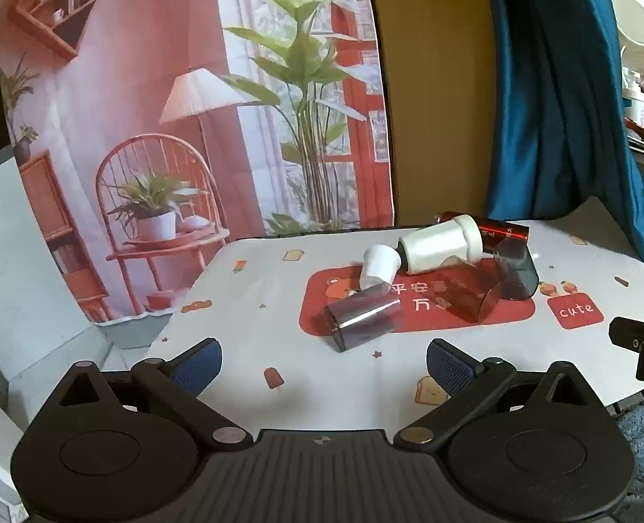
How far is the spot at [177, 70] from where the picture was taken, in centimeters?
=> Its depth is about 65.9 cm.
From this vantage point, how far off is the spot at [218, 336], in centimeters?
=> That's 47.6 cm.
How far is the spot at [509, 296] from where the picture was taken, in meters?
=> That's 0.440 m.
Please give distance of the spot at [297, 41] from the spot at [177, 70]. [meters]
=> Just about 0.319 m.
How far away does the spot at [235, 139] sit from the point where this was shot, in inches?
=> Around 30.9 in.
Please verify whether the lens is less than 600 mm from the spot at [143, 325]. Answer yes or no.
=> no
